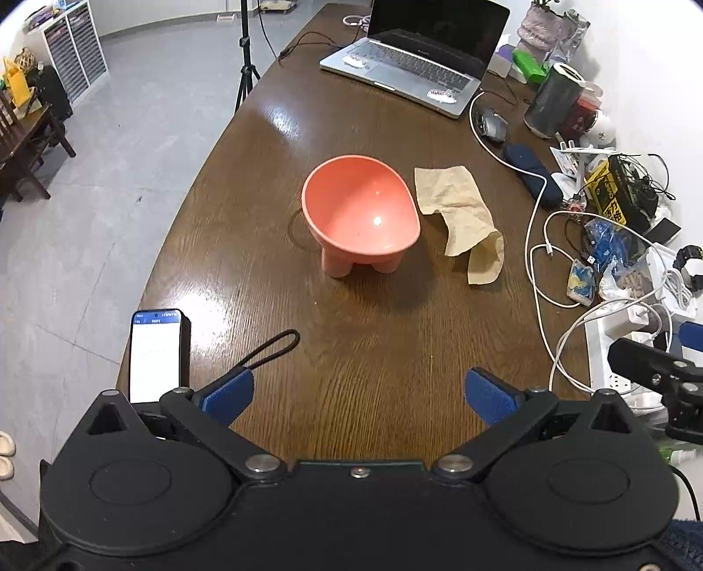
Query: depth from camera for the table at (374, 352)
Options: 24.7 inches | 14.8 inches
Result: 14.8 inches
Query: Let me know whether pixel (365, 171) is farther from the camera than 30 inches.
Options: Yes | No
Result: No
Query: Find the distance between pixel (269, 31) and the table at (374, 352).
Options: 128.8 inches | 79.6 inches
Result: 128.8 inches
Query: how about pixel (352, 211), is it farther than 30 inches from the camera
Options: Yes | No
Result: No
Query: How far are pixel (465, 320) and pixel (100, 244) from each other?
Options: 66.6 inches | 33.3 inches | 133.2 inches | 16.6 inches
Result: 66.6 inches
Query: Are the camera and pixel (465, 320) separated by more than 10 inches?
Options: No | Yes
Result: Yes
